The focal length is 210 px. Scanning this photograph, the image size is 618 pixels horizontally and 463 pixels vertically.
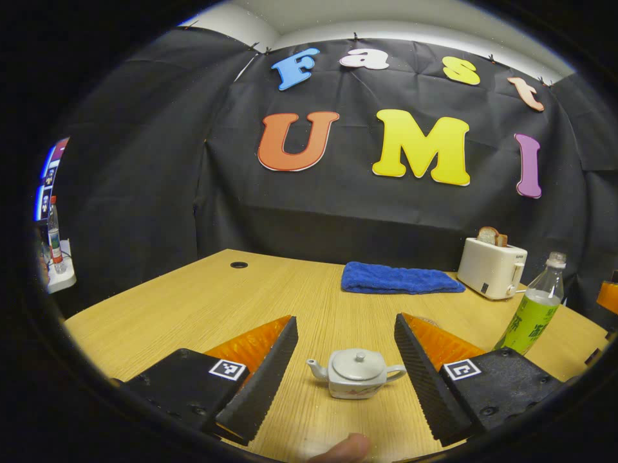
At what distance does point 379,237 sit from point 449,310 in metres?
0.350

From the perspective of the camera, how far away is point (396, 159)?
601 millimetres

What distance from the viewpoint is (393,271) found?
544 mm

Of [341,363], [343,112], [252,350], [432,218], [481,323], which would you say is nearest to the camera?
[252,350]

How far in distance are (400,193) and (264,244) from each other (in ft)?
1.710

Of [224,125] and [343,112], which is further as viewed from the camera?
[224,125]

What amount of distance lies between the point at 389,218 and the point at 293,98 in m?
0.695

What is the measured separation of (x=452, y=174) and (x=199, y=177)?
97.6 centimetres

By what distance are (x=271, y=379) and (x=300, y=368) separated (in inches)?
7.14

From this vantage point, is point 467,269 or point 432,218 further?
point 432,218

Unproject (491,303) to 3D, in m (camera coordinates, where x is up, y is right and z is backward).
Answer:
(-0.212, 0.454, -0.338)

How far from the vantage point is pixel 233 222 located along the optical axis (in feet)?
2.599

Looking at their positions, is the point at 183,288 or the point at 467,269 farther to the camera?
the point at 467,269

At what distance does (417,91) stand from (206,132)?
0.897 meters

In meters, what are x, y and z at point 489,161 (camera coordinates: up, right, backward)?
(0.297, 0.621, -0.479)

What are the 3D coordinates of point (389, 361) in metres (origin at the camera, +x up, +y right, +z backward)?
(-0.213, 0.105, -0.222)

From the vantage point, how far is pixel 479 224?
1.708ft

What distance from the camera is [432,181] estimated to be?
56.8 cm

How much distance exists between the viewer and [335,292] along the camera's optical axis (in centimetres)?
47.3

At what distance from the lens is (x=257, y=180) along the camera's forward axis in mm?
743

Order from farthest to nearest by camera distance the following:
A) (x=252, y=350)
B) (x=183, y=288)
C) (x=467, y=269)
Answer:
1. (x=467, y=269)
2. (x=183, y=288)
3. (x=252, y=350)

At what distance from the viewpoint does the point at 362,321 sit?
13.52 inches

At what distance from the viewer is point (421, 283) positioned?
0.467 meters
